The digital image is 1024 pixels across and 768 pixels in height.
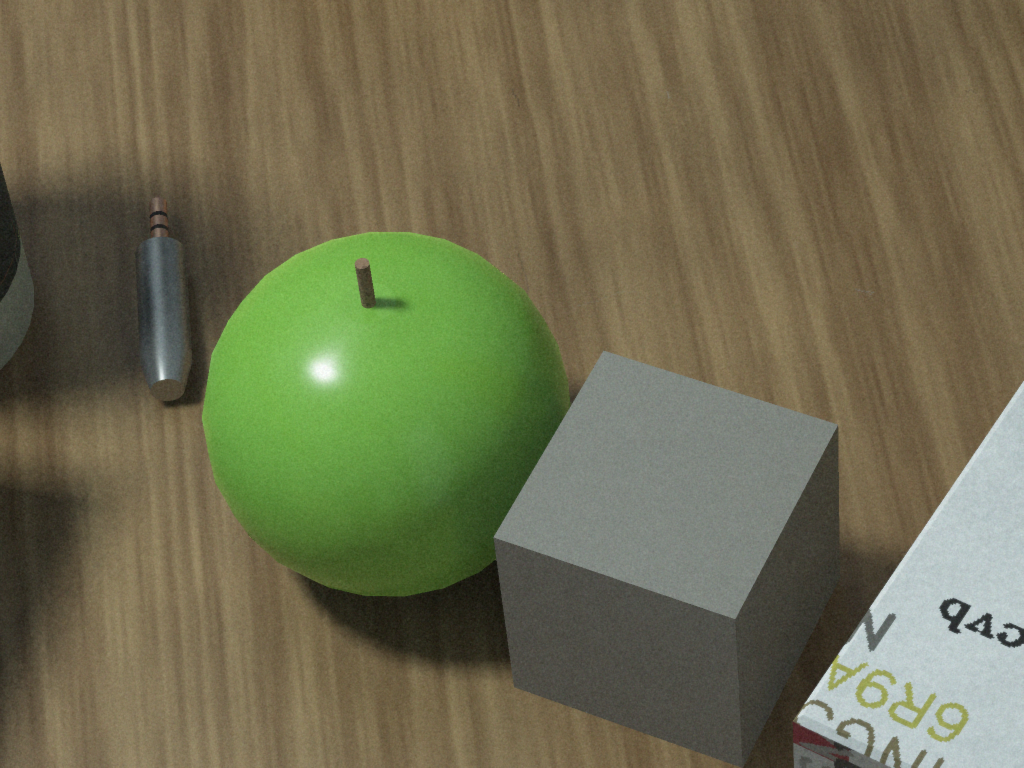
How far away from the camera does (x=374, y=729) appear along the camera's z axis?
615 millimetres

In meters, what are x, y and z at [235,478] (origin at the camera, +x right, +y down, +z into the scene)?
(-0.048, 0.016, 0.606)

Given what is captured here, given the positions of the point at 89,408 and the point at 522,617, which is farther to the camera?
the point at 89,408

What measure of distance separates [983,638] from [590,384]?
237 millimetres

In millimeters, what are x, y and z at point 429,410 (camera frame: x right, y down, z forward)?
(-14, 4, 591)

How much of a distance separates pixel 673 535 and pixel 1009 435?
19.6 cm

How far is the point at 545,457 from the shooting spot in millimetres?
595

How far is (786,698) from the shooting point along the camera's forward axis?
0.613 metres

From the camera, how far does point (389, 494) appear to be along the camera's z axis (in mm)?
593

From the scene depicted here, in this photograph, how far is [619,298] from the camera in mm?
675

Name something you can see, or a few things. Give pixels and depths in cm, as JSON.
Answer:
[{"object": "block", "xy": [671, 556], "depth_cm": 58.0}]

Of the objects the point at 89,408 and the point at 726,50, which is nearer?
the point at 89,408

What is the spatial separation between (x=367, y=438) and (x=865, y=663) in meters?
0.228

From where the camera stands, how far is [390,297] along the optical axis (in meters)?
0.600

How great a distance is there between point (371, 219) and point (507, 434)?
10.6 centimetres

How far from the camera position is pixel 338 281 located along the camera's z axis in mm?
604

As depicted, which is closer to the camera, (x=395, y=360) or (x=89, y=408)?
(x=395, y=360)

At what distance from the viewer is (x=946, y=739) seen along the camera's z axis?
0.365 metres
